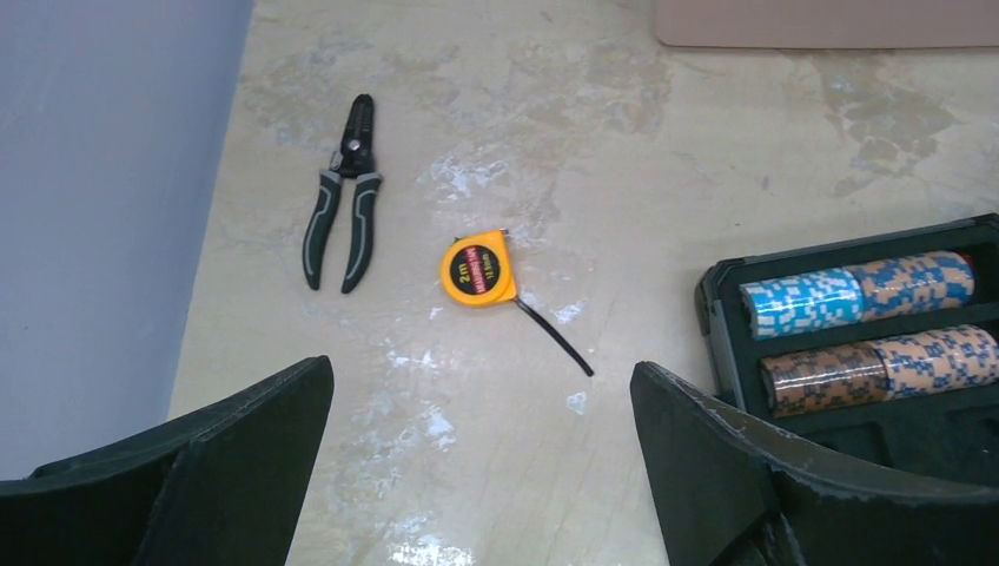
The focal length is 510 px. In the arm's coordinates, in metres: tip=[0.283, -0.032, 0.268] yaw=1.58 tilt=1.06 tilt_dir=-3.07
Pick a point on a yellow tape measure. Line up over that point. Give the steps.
Yellow tape measure: pixel (476, 270)
Spot straight below the gripper: (527, 386)
Error right in the picture ≈ -0.038 m
Error up in the picture ≈ 0.088 m
Picture right, in the arm's axes = (cos(yaw), sin(yaw)) = (cos(1.58), sin(1.58)) = (-0.009, 1.000)
Picture up, in the arm's axes = (-sin(yaw), cos(yaw)) = (-1.000, -0.009)
Move = error right × picture right + error up × picture up = -0.038 × (-0.009, 1.000) + 0.088 × (-1.000, -0.009) = (-0.088, -0.039) m
New position = tip + move = (0.283, -0.032) + (-0.088, -0.039) = (0.195, -0.071) m
Length of the move = √((-0.088)² + (-0.039)²) = 0.096 m
Lined up already (within 0.02 m)? 0.096 ≥ 0.02, so no
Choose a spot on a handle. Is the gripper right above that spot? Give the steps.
Handle: pixel (369, 182)
Spot straight below the gripper: (527, 386)
Error right in the picture ≈ -0.132 m
Error up in the picture ≈ 0.168 m
Picture right, in the arm's axes = (cos(yaw), sin(yaw)) = (cos(1.58), sin(1.58)) = (-0.009, 1.000)
Picture up, in the arm's axes = (-sin(yaw), cos(yaw)) = (-1.000, -0.009)
Move = error right × picture right + error up × picture up = -0.132 × (-0.009, 1.000) + 0.168 × (-1.000, -0.009) = (-0.167, -0.134) m
New position = tip + move = (0.283, -0.032) + (-0.167, -0.134) = (0.116, -0.166) m
Length of the move = √((-0.167)² + (-0.134)²) = 0.214 m
Lined up (within 0.02 m)? 0.214 ≥ 0.02, so no
